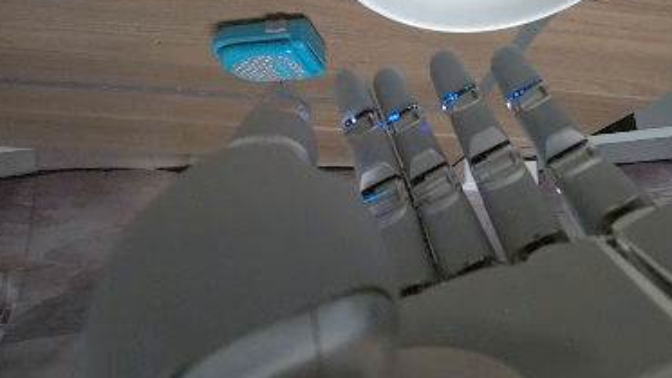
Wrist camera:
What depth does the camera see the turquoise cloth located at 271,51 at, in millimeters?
327 mm
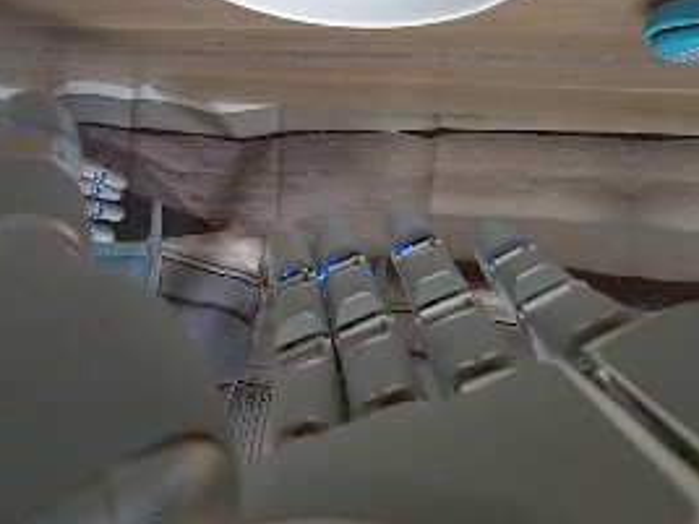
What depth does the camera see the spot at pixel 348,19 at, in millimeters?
266 mm
